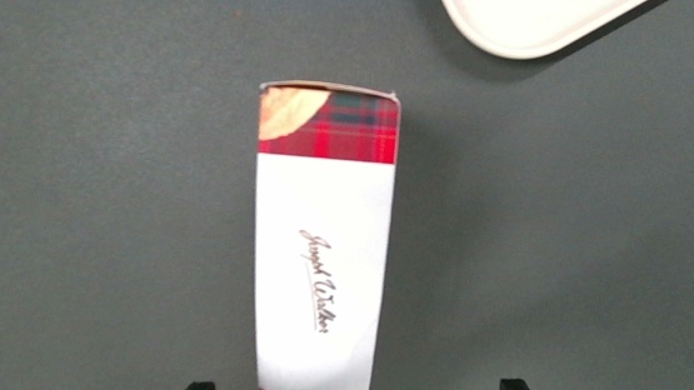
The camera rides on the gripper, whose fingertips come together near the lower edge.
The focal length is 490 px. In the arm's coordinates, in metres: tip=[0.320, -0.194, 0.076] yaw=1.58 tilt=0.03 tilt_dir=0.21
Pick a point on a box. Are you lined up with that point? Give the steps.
Box: at (321, 309)
Spot straight below the gripper: (353, 381)
Error right in the image ≈ -0.008 m
Error up in the image ≈ 0.031 m
Image right, in the arm's axes = (cos(yaw), sin(yaw)) = (cos(1.58), sin(1.58)) = (-0.009, 1.000)
Image up, in the arm's axes = (-sin(yaw), cos(yaw)) = (-1.000, -0.009)
Move = error right · image right + error up · image up = -0.008 · (-0.009, 1.000) + 0.031 · (-1.000, -0.009) = (-0.031, -0.008) m
Goal = tip + move = (0.320, -0.194) + (-0.031, -0.008) = (0.289, -0.202) m
Distance to move = √((-0.031)² + (-0.008)²) = 0.032 m
Lined up (within 0.02 m)? 0.032 ≥ 0.02, so no
